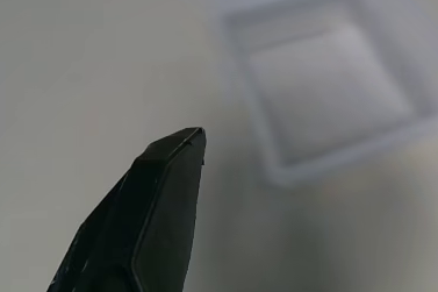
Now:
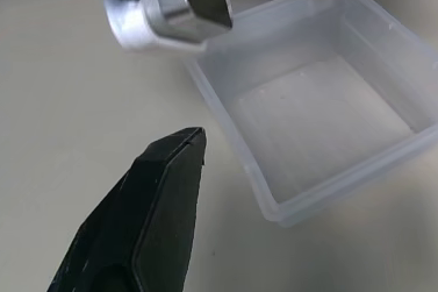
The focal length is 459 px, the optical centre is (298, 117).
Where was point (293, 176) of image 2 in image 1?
[301, 143]
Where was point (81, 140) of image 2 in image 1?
[93, 80]
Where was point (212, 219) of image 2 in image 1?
[220, 175]
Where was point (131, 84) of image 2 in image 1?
[145, 28]
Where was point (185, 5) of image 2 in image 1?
moved
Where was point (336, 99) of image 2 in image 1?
[348, 72]
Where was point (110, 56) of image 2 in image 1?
out of view
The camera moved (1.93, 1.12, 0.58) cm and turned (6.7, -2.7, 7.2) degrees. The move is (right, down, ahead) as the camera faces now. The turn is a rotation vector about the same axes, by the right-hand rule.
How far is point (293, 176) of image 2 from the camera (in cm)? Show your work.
In image 1: (301, 143)
Lens distortion: small
Without the rotation = (301, 143) rotated by (-6.7, 2.7, -7.2) degrees = (330, 195)
Parallax in x = 330 - 293 = 37 px
Pixels from centre = 330 - 298 = 32 px
Depth = (focal length · move right - pixels from centre · move ahead) / parallax = (459 · 1.93 - 32 · 0.58) / 37 = (885.87 - 18.56) / 37 = 867.31 / 37 = 23.4 cm
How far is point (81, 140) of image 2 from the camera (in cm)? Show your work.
In image 1: (93, 80)
Lens distortion: small
Without the rotation = (93, 80) rotated by (-6.7, 2.7, -7.2) degrees = (119, 158)
Parallax in x = 119 - 81 = 38 px
Pixels from centre = 119 - 298 = -179 px
Depth = (focal length · move right - pixels from centre · move ahead) / parallax = (459 · 1.93 - (-179) · 0.58) / 38 = (885.87 - (-103.82)) / 38 = 989.69 / 38 = 26.0 cm
